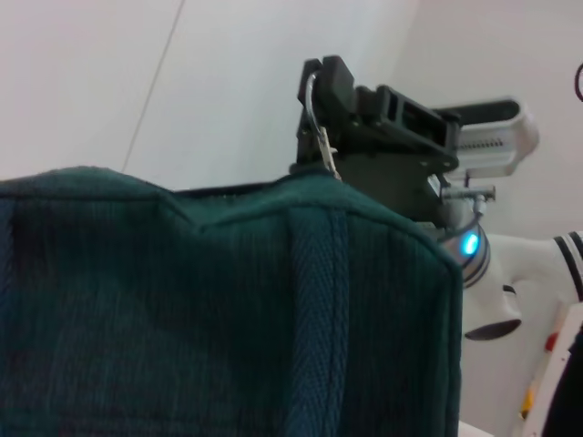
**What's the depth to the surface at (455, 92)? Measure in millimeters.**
That's 1511 millimeters.

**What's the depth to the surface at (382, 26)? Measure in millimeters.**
That's 1313 millimeters.

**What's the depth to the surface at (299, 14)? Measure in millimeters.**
That's 891 millimeters.

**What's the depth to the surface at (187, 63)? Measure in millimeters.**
That's 672 millimeters.

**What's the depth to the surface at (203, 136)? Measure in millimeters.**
That's 771 millimeters.

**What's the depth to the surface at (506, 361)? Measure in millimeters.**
That's 1432 millimeters.

